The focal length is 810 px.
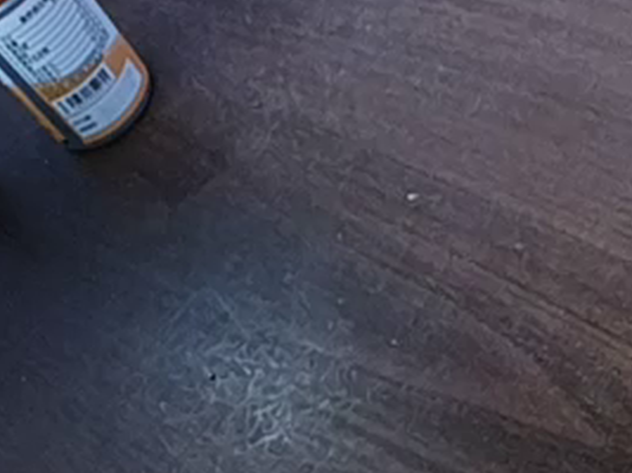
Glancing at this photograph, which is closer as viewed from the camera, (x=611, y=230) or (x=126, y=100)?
(x=611, y=230)

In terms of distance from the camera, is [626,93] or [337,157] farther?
[337,157]

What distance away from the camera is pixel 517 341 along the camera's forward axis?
0.24 meters

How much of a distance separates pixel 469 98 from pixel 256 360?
12.3cm

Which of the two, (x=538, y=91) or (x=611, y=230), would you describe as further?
(x=538, y=91)

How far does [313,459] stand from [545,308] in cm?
8.5

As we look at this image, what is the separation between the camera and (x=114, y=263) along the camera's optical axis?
307 millimetres

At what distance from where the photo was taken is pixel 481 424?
228 millimetres

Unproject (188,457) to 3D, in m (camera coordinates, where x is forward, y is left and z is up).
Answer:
(0.254, 0.041, -0.072)

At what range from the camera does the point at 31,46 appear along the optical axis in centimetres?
29.2

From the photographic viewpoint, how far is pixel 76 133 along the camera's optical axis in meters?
0.33

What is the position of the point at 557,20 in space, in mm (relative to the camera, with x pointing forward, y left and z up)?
(298, -95, 85)

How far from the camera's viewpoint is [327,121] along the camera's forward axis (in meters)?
0.31

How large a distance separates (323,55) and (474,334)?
0.14m

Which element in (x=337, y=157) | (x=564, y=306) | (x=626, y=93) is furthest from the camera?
(x=337, y=157)

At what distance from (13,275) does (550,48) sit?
0.776 feet

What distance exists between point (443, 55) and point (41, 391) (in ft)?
0.66

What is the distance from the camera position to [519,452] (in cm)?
22.0

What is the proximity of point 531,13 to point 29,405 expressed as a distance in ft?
0.81

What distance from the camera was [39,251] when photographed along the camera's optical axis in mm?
326

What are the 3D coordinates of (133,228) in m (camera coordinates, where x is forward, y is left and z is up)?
(0.314, 0.072, 0.004)

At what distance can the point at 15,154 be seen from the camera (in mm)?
366

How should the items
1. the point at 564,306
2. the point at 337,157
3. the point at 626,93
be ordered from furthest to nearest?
the point at 337,157 → the point at 626,93 → the point at 564,306
